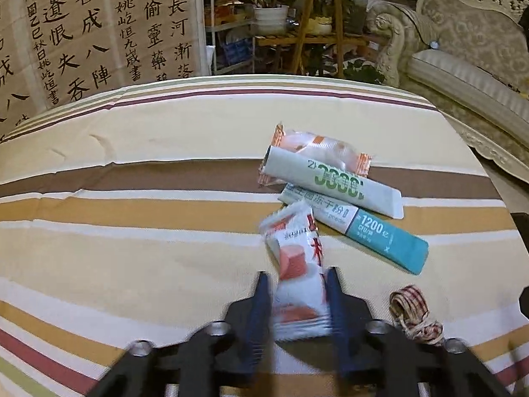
Prompt: 30 mm wide hole, the teal packet at 407,250 pass or not
Response: Yes.

